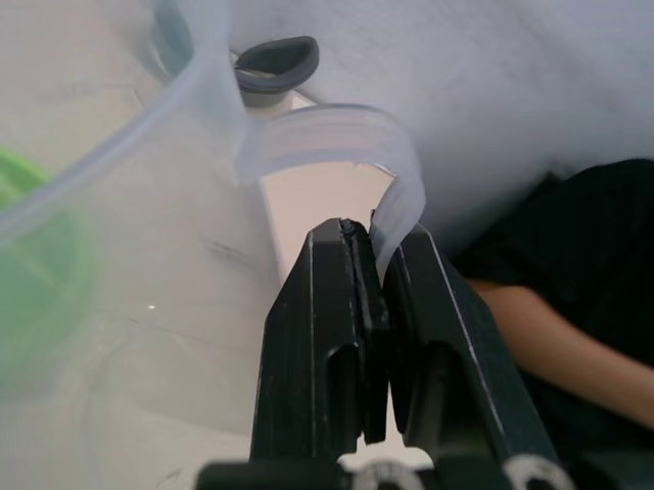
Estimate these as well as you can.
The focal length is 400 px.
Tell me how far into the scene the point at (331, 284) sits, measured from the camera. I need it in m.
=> Somewhere near 0.064 meters.
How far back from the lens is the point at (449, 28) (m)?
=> I'd say 0.478 meters.
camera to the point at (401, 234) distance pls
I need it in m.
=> Approximately 0.070 meters.
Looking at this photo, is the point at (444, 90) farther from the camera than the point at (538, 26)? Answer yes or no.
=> yes
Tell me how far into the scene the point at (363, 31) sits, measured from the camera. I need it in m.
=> It's about 0.481 meters away.
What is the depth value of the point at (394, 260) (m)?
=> The point at (394, 260) sits about 0.067 meters away.
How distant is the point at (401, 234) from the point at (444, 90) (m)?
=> About 0.528 meters apart.
